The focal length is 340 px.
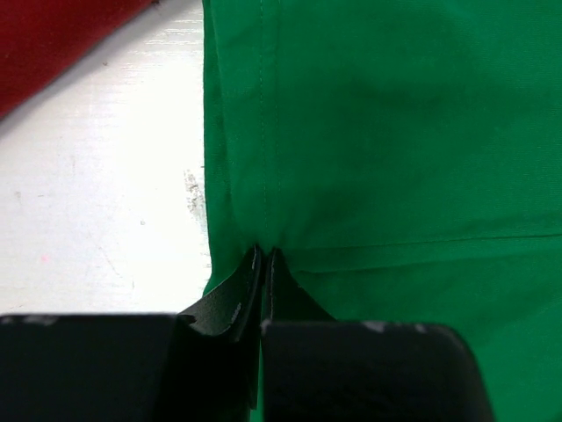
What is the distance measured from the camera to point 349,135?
139 mm

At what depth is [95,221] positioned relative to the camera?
15.0cm

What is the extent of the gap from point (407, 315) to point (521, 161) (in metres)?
0.082

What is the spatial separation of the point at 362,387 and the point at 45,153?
0.526 ft

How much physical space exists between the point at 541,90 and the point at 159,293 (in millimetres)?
181

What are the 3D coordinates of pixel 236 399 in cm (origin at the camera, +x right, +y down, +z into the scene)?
(-0.8, 3.6, 6.7)

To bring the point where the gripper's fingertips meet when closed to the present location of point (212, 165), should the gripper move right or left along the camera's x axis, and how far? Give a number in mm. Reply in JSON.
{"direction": "left", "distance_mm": 22}

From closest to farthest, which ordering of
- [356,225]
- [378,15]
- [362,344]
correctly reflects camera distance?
1. [362,344]
2. [378,15]
3. [356,225]

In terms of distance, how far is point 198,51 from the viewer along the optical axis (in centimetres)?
13.5

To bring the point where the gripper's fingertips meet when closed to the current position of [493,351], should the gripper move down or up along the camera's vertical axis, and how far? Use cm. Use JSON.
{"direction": "down", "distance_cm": 4.8}

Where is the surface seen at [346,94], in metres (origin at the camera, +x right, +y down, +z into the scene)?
(0.026, -0.046, 0.134)

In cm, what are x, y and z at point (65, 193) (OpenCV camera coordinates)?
(-9.2, -0.8, 14.7)

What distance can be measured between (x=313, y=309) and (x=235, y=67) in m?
0.096

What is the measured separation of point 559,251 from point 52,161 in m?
0.223

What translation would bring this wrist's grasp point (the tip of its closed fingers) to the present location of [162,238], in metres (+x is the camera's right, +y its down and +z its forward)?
(-0.046, -0.006, 0.003)

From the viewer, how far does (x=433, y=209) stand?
0.145 meters

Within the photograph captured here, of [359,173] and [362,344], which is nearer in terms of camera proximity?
[362,344]

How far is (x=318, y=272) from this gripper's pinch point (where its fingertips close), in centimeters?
2.4

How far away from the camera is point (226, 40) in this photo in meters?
0.129

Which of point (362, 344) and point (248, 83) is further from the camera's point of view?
point (248, 83)

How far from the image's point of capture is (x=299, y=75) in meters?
0.131

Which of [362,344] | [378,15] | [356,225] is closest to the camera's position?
[362,344]

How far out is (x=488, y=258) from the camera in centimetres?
15.1

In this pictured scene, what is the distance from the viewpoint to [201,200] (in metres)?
0.149

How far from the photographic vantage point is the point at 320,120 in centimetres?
13.7

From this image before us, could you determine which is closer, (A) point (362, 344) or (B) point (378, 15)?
(A) point (362, 344)

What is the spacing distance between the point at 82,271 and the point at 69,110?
7.0 centimetres
